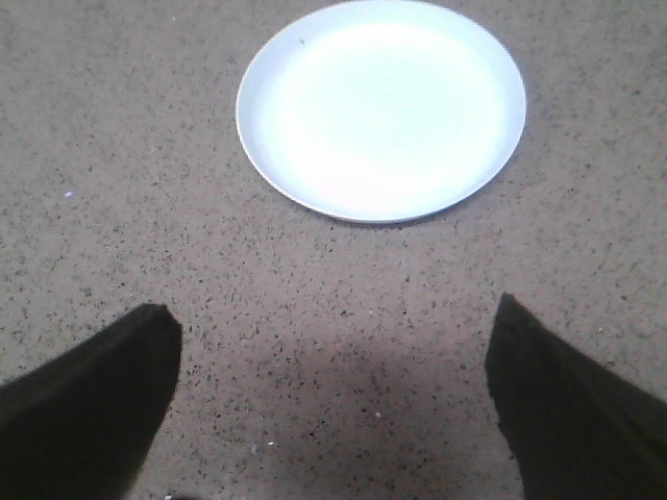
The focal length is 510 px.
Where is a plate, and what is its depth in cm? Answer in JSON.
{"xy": [380, 104], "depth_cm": 34.9}
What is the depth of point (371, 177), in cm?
32.1
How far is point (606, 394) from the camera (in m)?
0.076
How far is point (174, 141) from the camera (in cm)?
34.7
